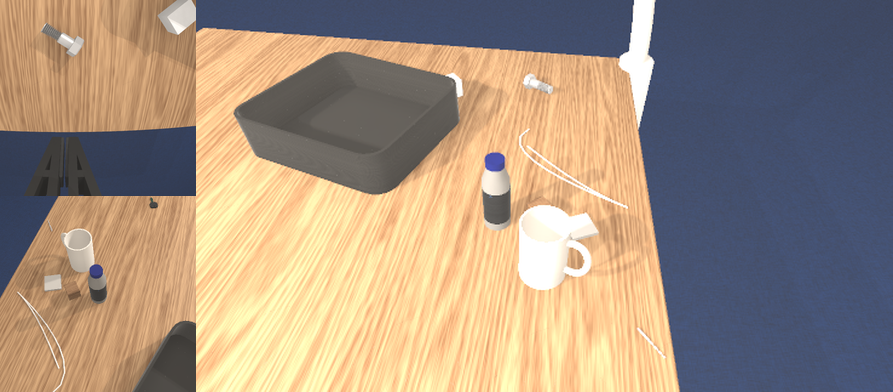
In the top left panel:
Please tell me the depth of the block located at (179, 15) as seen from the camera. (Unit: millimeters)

It's 271 mm away.

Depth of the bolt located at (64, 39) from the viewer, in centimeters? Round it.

About 29 cm.

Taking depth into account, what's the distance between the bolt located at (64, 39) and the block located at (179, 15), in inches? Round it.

The distance is about 8 in.

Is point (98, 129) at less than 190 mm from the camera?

No.

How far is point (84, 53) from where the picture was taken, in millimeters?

Depth: 327 mm.

